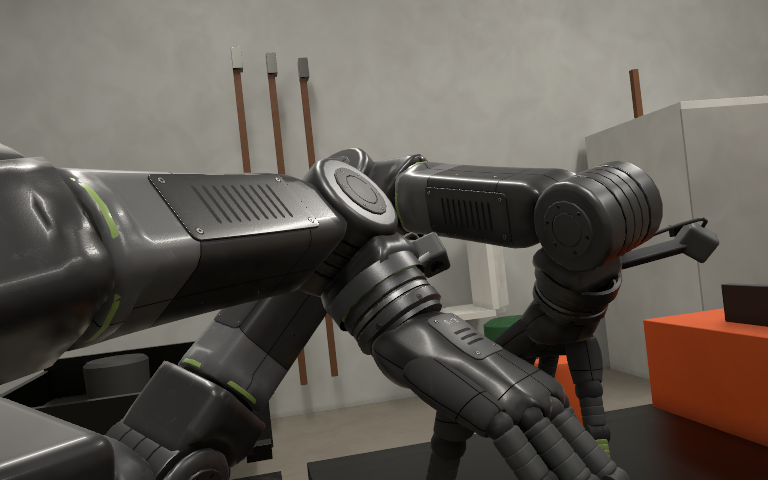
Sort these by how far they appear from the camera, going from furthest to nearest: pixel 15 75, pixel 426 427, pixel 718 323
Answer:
pixel 15 75 → pixel 426 427 → pixel 718 323

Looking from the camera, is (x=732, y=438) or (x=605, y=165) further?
(x=732, y=438)

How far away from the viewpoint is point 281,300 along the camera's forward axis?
2.105 feet

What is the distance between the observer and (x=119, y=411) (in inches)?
100.49

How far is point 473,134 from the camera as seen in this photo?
18.627 ft

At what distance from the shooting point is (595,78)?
5.925 m

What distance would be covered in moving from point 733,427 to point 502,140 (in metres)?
4.747

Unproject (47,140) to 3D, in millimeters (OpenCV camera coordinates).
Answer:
(-2508, -742, 4999)

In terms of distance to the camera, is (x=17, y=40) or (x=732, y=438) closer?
(x=732, y=438)

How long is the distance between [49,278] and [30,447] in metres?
0.304

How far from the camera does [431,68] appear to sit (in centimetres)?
562.2

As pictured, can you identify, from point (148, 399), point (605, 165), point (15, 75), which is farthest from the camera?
point (15, 75)

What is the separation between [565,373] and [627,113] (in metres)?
5.241

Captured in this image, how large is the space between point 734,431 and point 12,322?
3.971 ft

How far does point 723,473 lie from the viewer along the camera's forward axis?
0.987 m

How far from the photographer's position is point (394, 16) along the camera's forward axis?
18.284 feet

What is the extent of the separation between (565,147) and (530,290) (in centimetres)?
128.5

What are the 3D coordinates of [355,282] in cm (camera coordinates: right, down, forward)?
(-1.7, 2.5, 39.9)

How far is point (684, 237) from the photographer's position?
53.2cm

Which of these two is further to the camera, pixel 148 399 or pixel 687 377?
pixel 687 377

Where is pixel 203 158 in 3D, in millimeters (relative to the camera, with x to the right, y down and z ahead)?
(-1405, -635, 5222)

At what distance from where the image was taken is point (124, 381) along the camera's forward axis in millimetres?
3544

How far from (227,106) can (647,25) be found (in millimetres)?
3793
